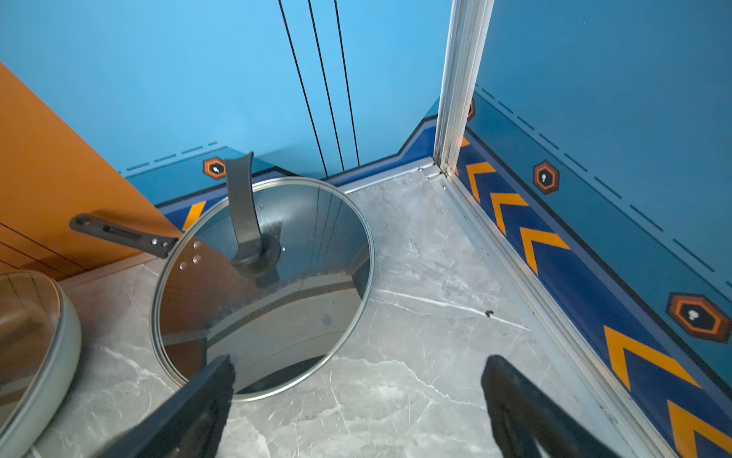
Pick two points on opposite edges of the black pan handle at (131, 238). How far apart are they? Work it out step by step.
True span ≈ 16.9 cm
Edge pixels: (70, 221), (171, 249)
Apparent span = √((171 − 70)² + (249 − 221)²) = 105 px
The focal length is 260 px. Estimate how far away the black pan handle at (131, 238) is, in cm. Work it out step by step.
Distance from the camera = focal length × true span / apparent span = 260 × 16.9 / 105 = 41.8 cm
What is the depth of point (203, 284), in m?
0.398
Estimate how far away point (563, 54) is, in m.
0.295
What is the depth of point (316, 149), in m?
0.500
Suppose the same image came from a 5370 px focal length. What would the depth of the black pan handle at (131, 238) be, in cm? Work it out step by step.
Distance from the camera = focal length × true span / apparent span = 5370 × 16.9 / 105 = 864.3 cm
